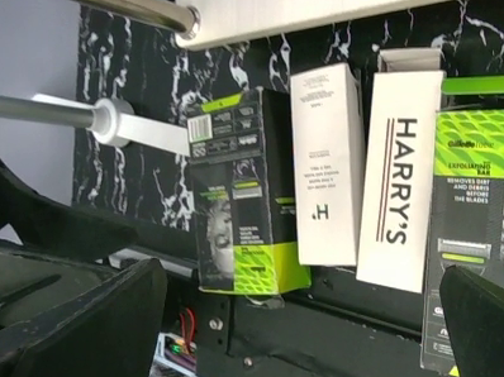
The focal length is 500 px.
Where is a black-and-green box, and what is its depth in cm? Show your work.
Location: (241, 138)
Edge pixels: (233, 95), (256, 294)
Size in pixels = sqrt((256 - 233)^2 + (294 - 95)^2) = 200 px
True size: about 17.9 cm
Depth = focal length * true size / size in pixels = 500 * 17.9 / 200 = 44.8 cm
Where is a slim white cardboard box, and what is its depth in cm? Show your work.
Location: (407, 94)
Edge pixels: (387, 286), (411, 50)
Size in pixels = sqrt((411 - 387)^2 + (286 - 50)^2) = 237 px
True size: about 18.2 cm
Depth = focal length * true size / size in pixels = 500 * 18.2 / 237 = 38.4 cm
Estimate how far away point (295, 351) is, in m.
0.481
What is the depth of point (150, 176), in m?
0.607
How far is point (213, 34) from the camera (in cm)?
44.3
